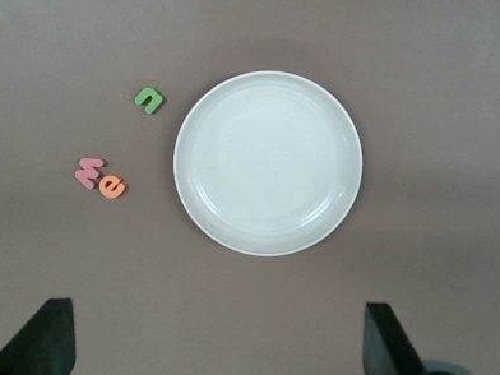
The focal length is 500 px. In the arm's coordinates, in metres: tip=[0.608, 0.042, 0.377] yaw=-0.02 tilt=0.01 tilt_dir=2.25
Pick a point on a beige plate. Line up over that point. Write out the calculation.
Beige plate: at (268, 162)
Going straight down, the gripper lands at: (244, 150)
Offset right in the image ≈ 0.025 m
Offset up in the image ≈ -0.012 m
Image right, in the arm's axes = (cos(yaw), sin(yaw)) = (cos(-0.02), sin(-0.02)) = (1.000, -0.020)
Image up, in the arm's axes = (-sin(yaw), cos(yaw)) = (0.020, 1.000)
Move = offset right * image right + offset up * image up = 0.025 * (1.000, -0.020) + (-0.012) * (0.020, 1.000) = (0.025, -0.013) m
New position = tip + move = (0.608, 0.042) + (0.025, -0.013) = (0.633, 0.029) m
Distance to move = sqrt(0.025^2 + (-0.013)^2) = 0.028 m
Lined up before moving (within 0.02 m)? 0.028 >= 0.02, so no
